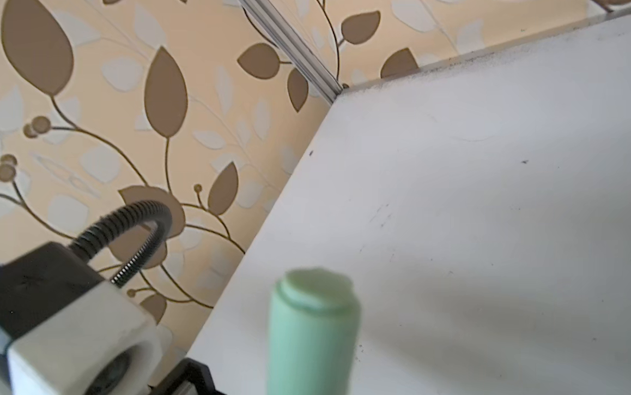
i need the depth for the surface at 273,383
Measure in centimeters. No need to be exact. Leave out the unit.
7
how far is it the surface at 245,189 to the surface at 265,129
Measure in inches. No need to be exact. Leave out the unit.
5
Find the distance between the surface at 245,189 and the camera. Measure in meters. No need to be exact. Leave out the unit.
0.83
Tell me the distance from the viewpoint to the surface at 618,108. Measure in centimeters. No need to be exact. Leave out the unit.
37
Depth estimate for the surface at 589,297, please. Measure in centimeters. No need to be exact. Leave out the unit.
30
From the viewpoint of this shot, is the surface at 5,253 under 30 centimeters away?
Nope.
